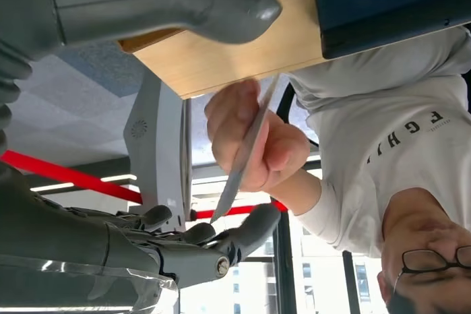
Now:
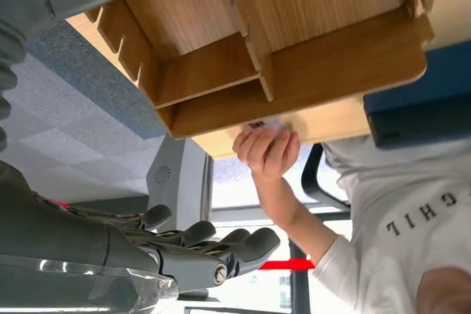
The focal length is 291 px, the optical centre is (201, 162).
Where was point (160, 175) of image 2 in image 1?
[137, 130]
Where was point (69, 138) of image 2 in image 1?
[41, 101]
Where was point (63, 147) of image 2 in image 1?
[36, 111]
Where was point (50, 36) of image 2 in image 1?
out of view
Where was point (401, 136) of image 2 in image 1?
[345, 43]
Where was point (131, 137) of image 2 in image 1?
[105, 95]
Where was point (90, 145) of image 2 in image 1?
[64, 107]
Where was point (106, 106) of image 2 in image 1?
[76, 63]
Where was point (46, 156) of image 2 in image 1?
[19, 122]
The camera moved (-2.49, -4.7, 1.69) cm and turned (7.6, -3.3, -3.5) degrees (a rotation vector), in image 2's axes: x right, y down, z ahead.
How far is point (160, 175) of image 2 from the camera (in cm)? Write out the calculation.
Same point in image 1: (137, 130)
Lens distortion: small
Corrected for the turn = (137, 130) rotated by (-7.6, 3.3, 3.5) degrees = (156, 166)
Shift in y = 166 − 175 = -9 px, too small to triangulate
Depth ≈ 134.1 cm
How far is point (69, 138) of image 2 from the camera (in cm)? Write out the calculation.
Same point in image 1: (41, 101)
Lens distortion: small
Corrected for the turn = (41, 101) rotated by (-7.6, 3.3, 3.5) degrees = (68, 133)
Shift in y = 133 − 138 = -5 px, too small to triangulate
Depth ≈ 224.8 cm
